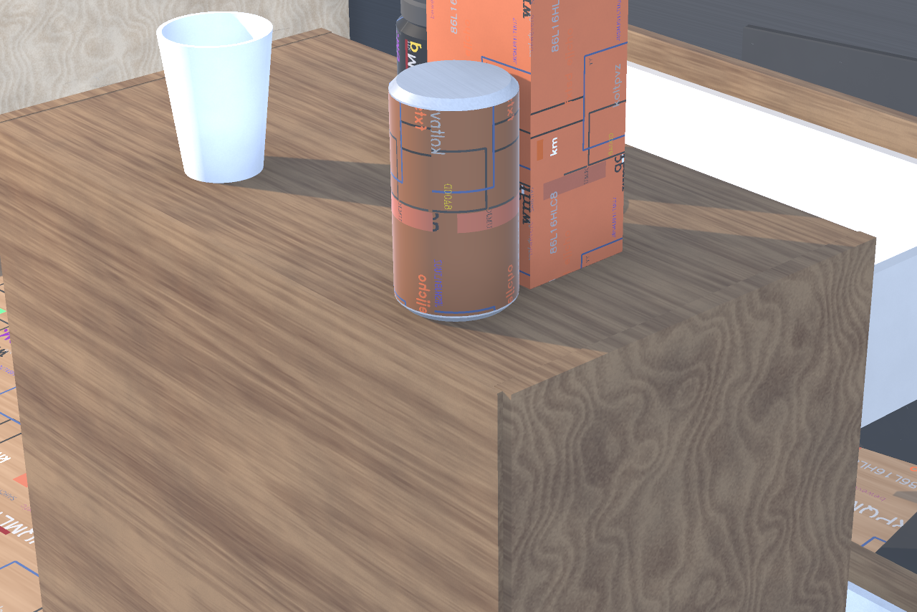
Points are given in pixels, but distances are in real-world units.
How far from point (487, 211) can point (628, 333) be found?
0.10 metres

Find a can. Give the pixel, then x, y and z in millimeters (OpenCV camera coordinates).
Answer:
[455, 189], at (-2, -58, 1029)

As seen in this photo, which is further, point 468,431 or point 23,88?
point 23,88

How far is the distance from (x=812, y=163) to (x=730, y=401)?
0.36 m

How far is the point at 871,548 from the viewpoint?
1.66m

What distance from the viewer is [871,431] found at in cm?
162.7

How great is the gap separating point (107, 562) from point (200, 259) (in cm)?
30.7

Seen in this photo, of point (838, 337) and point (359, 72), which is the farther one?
point (359, 72)

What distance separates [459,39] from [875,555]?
529mm

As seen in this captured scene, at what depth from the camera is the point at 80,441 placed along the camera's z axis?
136.6 centimetres

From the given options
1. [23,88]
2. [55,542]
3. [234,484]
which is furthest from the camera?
[23,88]

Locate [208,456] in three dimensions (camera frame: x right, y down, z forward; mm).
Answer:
(-150, 90, 1237)

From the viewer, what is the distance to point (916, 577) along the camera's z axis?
1376mm

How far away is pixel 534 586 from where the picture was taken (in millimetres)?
1052

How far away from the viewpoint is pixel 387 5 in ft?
8.69

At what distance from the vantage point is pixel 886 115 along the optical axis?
1.37 meters

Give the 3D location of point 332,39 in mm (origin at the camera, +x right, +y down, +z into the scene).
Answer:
(-90, -191, 1479)

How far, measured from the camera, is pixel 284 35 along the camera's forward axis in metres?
2.63
